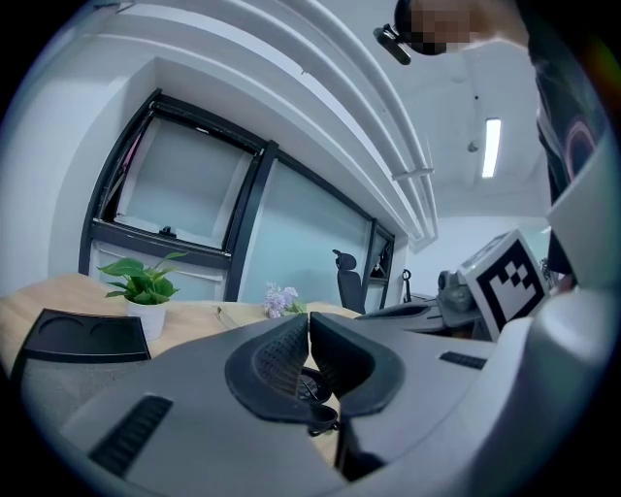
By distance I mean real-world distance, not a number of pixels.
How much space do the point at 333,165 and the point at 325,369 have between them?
1262mm

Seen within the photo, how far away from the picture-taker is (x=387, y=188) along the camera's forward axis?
60.73 inches

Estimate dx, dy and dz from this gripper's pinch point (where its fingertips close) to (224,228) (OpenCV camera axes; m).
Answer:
(-0.607, -0.167, 0.834)

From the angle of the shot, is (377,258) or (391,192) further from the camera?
(377,258)

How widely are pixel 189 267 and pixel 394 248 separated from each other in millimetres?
2952

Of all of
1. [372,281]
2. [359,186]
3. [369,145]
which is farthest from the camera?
[372,281]

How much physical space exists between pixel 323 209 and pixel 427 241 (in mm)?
2904

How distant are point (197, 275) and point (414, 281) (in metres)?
3.725

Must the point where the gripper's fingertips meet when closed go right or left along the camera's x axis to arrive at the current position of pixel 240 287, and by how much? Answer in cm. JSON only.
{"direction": "left", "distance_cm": 48.9}

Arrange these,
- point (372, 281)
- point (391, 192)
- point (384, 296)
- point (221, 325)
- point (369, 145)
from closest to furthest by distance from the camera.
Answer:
point (221, 325)
point (369, 145)
point (391, 192)
point (372, 281)
point (384, 296)

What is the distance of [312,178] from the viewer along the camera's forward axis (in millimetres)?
1265

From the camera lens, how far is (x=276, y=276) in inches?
44.87

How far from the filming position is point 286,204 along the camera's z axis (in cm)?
117.0

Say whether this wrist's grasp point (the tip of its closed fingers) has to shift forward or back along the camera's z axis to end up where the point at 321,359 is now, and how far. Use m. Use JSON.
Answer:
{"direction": "back", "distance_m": 0.020}

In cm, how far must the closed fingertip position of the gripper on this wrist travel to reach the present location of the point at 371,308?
265.3

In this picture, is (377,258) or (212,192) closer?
(212,192)

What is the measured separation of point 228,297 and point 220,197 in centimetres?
66.7

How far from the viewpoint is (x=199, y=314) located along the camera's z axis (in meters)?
0.404

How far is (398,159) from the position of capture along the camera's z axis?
1073 millimetres

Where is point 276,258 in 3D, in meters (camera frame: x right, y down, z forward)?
(-0.265, 0.110, 1.132)

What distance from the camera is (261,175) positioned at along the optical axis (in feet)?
2.913

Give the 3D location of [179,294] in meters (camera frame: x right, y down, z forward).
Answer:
(-0.770, 0.297, 0.676)

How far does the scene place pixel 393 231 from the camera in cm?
239.2

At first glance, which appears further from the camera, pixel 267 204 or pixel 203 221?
pixel 267 204

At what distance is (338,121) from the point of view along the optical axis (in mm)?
879

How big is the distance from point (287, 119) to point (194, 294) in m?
1.202

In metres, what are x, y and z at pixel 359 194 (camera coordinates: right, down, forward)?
(0.531, -0.536, 1.472)
